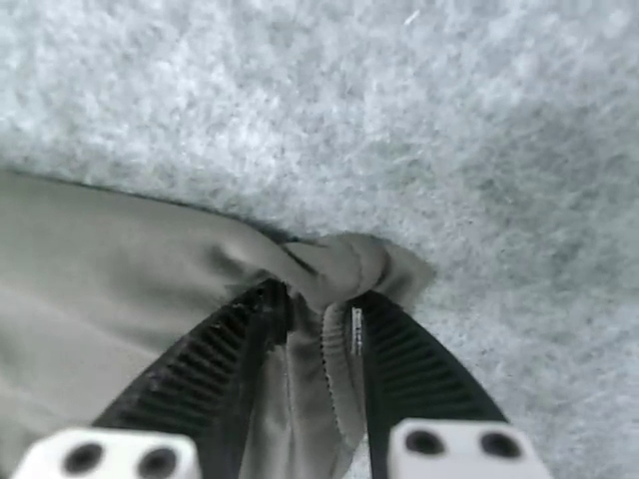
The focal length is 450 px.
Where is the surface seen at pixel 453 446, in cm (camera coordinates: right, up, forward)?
(2.3, -3.4, 7.4)

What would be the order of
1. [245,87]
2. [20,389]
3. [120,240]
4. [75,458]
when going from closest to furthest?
[75,458], [245,87], [120,240], [20,389]

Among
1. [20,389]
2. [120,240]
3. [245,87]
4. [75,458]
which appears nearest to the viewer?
[75,458]

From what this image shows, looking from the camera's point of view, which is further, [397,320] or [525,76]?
[397,320]

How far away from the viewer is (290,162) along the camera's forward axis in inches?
4.02

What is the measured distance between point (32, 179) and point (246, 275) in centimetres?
5.7

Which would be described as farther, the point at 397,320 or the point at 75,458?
the point at 397,320

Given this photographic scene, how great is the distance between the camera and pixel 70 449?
0.07 meters

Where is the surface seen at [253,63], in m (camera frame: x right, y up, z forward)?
(-0.012, 0.034, 0.091)

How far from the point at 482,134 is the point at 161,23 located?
0.07m

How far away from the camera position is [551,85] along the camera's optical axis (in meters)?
0.09

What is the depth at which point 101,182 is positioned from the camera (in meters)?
0.11

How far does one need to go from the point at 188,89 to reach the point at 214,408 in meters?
0.07

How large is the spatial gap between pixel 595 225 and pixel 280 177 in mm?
71

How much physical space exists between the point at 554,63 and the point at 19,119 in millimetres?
114

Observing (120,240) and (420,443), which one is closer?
(420,443)

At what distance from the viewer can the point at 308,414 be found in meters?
0.14

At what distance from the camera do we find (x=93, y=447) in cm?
7.5

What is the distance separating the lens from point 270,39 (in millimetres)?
88

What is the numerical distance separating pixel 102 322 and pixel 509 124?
115 millimetres

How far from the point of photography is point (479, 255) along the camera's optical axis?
109 millimetres

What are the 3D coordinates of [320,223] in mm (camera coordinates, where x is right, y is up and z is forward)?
(2, 3, 109)

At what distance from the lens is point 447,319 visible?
0.12 meters
